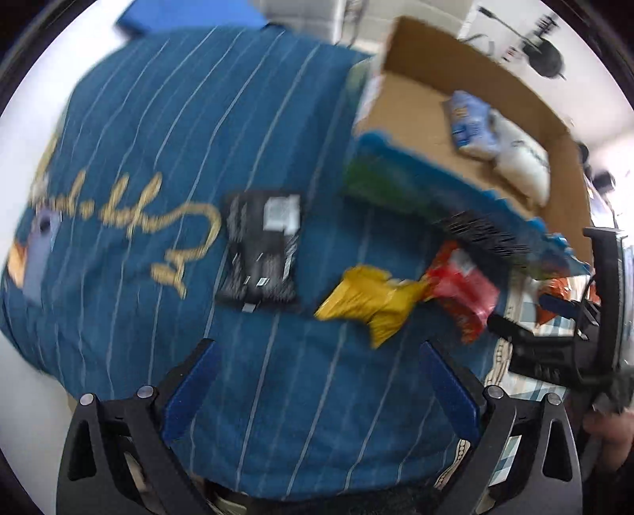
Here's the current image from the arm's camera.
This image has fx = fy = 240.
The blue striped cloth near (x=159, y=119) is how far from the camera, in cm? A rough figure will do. 23 centimetres
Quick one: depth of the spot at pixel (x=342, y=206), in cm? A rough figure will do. 25 centimetres
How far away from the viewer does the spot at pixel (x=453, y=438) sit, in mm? 232 millimetres
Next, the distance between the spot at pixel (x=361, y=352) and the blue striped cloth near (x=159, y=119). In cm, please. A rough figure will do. 40 centimetres
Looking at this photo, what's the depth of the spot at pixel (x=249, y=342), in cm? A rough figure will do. 23 centimetres
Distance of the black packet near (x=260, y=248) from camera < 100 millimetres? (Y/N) N
